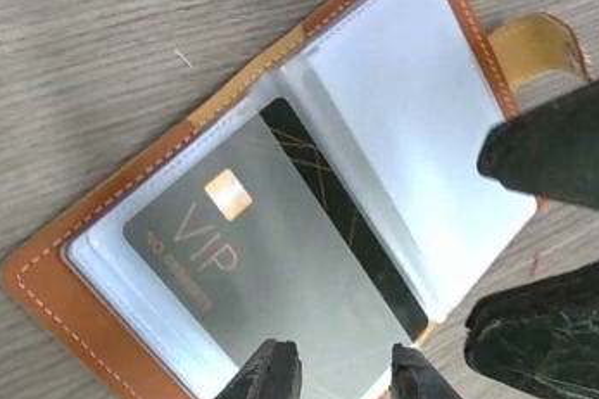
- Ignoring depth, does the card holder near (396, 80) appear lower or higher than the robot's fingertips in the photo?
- higher
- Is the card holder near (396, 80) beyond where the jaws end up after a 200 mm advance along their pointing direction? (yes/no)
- no
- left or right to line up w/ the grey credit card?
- left
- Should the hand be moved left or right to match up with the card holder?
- right
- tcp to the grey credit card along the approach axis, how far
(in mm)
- 39 mm
